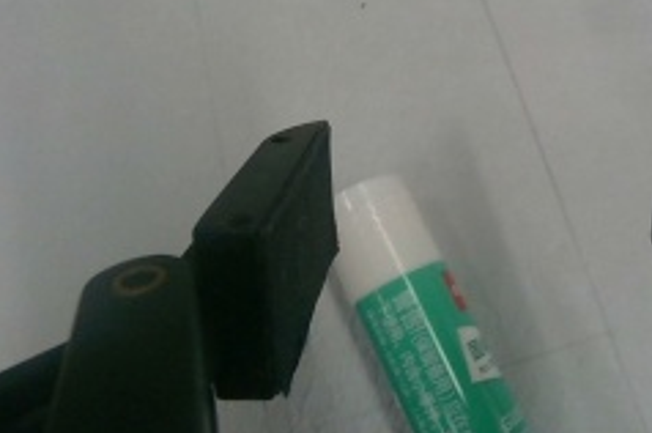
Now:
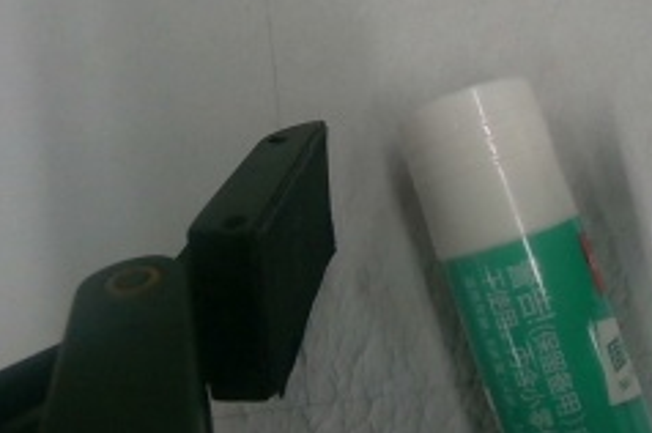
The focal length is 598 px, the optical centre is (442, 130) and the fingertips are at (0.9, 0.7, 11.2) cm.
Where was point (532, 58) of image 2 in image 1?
[400, 145]
